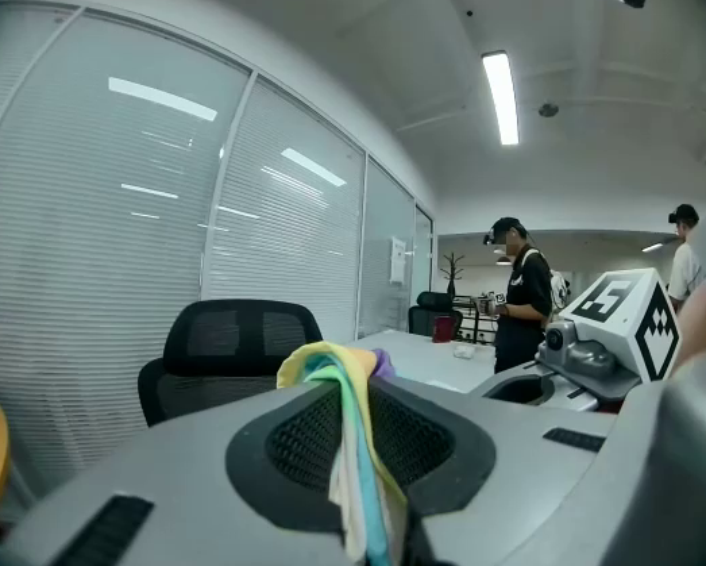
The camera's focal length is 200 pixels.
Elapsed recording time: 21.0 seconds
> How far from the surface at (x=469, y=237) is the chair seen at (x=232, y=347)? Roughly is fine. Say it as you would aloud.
Three hundred forty-nine centimetres
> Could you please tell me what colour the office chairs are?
The office chairs are black.
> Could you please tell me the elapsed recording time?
The elapsed recording time is 21.0 seconds.
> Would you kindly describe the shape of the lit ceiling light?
The ceiling light is a long, narrow rectangle.
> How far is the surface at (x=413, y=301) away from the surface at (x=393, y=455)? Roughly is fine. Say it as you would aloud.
Two hundred forty-eight centimetres
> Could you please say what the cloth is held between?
The cloth is held between the two jaws of the gripper.
